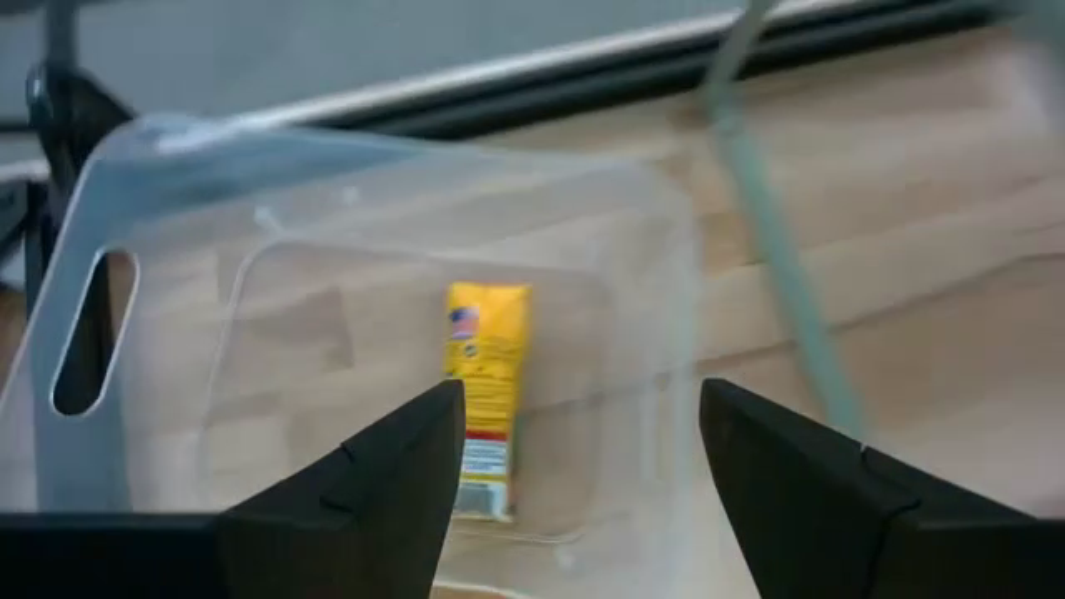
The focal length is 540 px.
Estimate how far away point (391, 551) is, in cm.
6.7
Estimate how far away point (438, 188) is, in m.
0.26
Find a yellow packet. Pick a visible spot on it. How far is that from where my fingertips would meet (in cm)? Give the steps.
Where the fingertips would meet: at (587, 398), depth ≈ 11.0 cm
Yellow packet: at (486, 306), depth ≈ 22.2 cm
Ahead = object depth - fingertip depth = 22.2 - 11.0 = 11.2 cm
Right of the fingertips ≈ -3.1 cm
Down from the fingertips ≈ -1.8 cm
Straight-line distance = sqrt(ahead^2 + right^2 + down^2) = sqrt(11.2^2 + (-3.1)^2 + (-1.8)^2) = 11.8 cm
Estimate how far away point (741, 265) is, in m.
0.26
